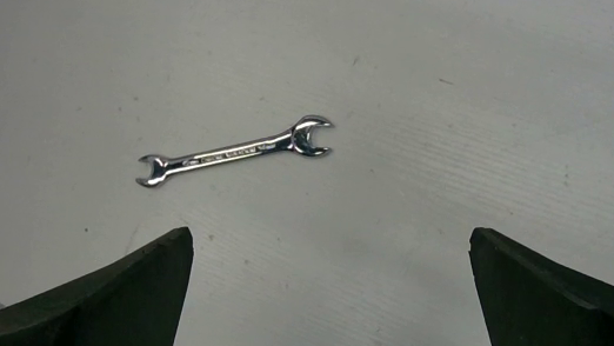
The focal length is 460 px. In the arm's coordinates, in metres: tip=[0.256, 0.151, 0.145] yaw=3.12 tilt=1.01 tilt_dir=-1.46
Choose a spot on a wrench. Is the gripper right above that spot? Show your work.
Wrench: at (294, 139)
Going straight down, the gripper lands at: (380, 240)
Offset right in the image ≈ -0.058 m
Offset up in the image ≈ 0.070 m
Image right, in the arm's axes = (cos(yaw), sin(yaw)) = (cos(3.12), sin(3.12)) = (-1.000, 0.022)
Image up, in the arm's axes = (-sin(yaw), cos(yaw)) = (-0.022, -1.000)
Move = offset right × image right + offset up × image up = -0.058 × (-1.000, 0.022) + 0.070 × (-0.022, -1.000) = (0.056, -0.071) m
New position = tip + move = (0.256, 0.151) + (0.056, -0.071) = (0.312, 0.080) m
Distance to move = √(0.056² + (-0.071)²) = 0.090 m
Lined up (within 0.02 m)? 0.090 ≥ 0.02, so no
